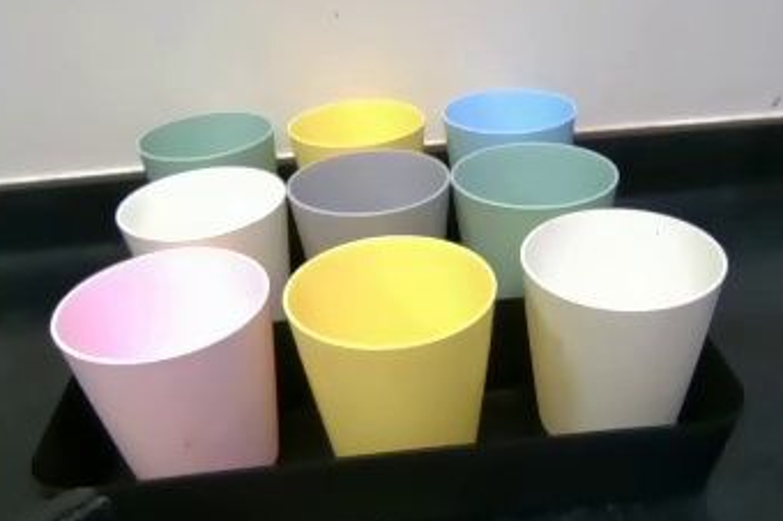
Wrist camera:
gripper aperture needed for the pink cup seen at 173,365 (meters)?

I'd put it at 0.066 m.

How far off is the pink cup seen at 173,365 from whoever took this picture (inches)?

Maybe 9.3 in.

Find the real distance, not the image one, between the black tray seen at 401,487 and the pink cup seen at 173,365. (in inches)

It's about 3.6 in.

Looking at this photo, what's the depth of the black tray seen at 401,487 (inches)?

Somewhere near 10.6 in.

